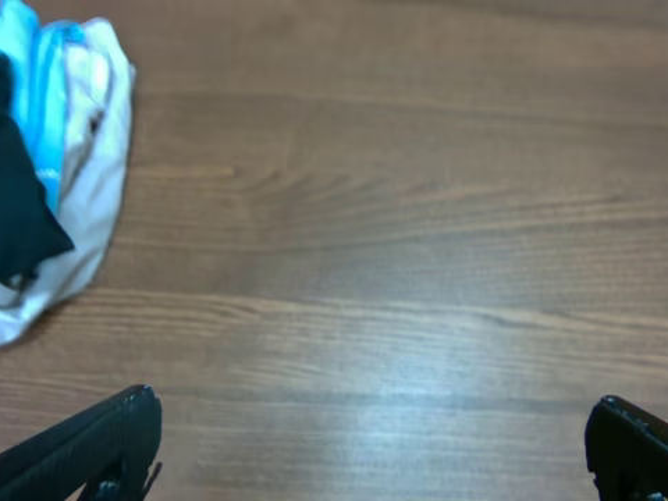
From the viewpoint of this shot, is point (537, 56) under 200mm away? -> No.
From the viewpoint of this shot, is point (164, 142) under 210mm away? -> No.
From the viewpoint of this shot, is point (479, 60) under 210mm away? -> No.
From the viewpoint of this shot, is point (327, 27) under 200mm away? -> No.
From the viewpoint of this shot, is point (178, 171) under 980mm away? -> Yes.
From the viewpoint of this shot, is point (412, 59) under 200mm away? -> No.
